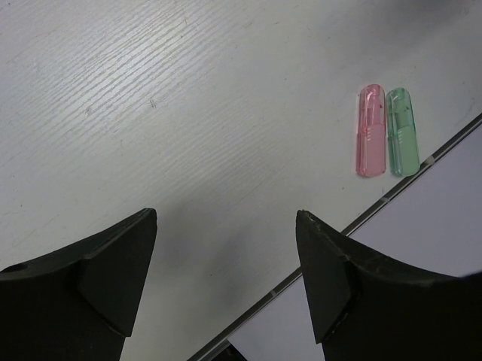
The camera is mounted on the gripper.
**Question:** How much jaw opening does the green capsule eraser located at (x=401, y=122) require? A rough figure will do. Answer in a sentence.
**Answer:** That'd be about 25 millimetres.

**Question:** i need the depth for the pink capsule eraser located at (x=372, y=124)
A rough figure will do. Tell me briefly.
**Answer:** Somewhere near 272 millimetres.

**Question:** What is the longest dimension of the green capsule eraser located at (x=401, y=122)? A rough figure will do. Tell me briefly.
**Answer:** Probably 84 millimetres.

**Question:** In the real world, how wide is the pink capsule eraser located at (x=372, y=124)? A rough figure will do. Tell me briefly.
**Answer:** roughly 25 millimetres

